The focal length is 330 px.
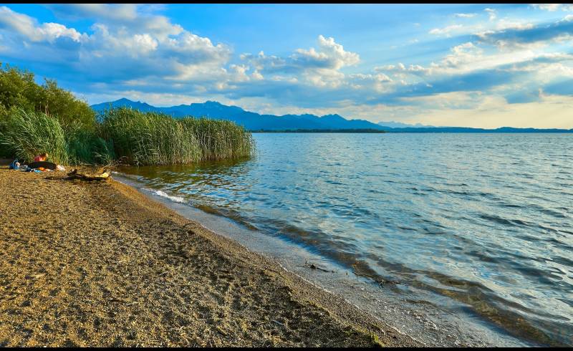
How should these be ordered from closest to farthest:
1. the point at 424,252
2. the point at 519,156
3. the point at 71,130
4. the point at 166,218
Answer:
the point at 424,252 < the point at 166,218 < the point at 71,130 < the point at 519,156

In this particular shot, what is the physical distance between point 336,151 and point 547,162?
2740cm

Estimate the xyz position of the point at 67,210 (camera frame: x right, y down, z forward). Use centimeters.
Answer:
(-663, 107, 985)

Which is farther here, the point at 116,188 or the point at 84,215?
the point at 116,188

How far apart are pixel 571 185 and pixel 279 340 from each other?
839 inches

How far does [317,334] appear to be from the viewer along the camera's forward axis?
4266 mm

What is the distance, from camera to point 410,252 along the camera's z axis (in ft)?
27.6

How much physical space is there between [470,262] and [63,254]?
890 centimetres

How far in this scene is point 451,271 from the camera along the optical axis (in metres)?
7.25

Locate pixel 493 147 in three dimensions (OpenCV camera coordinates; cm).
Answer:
(3821, -523, 6012)

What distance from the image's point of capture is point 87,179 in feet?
51.4

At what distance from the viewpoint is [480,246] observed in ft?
29.1

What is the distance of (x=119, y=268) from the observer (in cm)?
591

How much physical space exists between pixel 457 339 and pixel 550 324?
1881mm

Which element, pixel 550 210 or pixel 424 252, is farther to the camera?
pixel 550 210

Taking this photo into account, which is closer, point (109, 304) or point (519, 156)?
point (109, 304)

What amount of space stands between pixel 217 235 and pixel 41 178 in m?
11.5

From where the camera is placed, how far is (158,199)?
14328 mm

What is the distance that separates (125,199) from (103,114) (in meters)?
17.3

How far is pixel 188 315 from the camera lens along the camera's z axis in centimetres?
446

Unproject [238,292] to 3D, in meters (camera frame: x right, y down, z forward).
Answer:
(-0.79, 1.95, 5.40)

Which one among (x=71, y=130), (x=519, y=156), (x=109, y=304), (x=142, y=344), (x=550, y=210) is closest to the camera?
(x=142, y=344)

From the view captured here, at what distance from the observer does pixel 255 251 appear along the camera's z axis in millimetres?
8258
